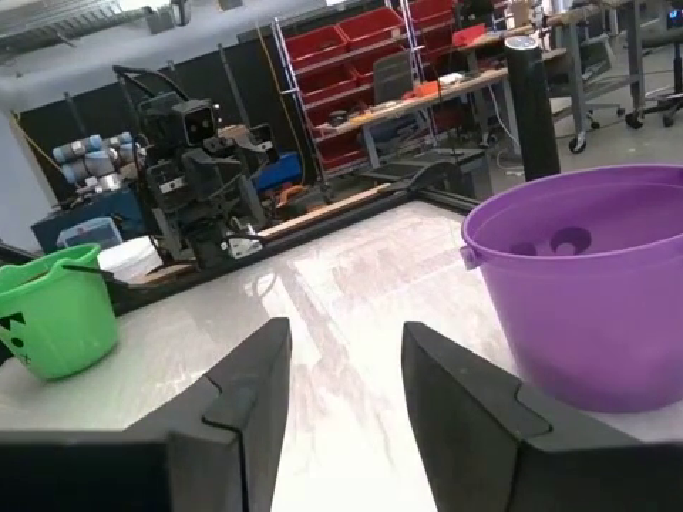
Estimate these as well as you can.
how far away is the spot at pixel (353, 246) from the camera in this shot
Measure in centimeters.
69.2 centimeters
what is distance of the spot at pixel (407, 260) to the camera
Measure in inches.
23.0 inches
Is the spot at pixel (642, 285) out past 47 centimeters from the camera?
no
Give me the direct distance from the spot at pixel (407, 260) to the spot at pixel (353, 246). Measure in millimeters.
127 millimeters
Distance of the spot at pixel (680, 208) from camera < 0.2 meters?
no
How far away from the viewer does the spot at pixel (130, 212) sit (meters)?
2.704 meters
